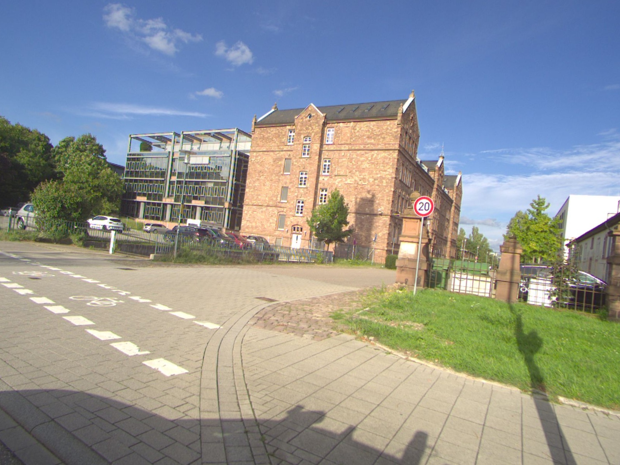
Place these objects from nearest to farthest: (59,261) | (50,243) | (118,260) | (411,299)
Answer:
(411,299)
(59,261)
(118,260)
(50,243)

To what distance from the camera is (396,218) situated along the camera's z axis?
157ft

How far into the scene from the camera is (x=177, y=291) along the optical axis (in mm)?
8699

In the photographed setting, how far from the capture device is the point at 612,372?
218 inches

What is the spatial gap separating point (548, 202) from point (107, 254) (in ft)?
114

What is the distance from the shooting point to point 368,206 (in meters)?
47.3

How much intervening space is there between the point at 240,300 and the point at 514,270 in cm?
891

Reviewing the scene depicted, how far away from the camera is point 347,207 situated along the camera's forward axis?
41329mm

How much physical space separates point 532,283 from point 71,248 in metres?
18.8

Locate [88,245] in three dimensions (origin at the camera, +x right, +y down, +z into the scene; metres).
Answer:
(-11.71, 0.67, 19.88)

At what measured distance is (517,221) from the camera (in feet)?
116

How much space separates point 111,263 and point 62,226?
8130 millimetres

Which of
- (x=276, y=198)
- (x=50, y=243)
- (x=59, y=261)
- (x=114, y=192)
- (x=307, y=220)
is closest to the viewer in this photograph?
(x=59, y=261)

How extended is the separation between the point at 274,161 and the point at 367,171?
47.0 feet

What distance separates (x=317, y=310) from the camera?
8717 mm

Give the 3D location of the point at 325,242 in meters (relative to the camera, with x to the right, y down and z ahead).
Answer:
(1.68, 1.05, 41.54)

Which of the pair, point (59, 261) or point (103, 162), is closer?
point (59, 261)

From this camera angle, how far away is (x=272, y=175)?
54.6 meters

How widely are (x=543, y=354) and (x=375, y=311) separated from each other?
3592mm

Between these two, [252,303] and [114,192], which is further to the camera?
[114,192]

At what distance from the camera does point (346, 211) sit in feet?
133

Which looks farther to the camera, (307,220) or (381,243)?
(381,243)

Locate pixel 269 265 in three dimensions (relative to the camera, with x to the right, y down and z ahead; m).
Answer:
(-2.25, 1.77, 21.04)
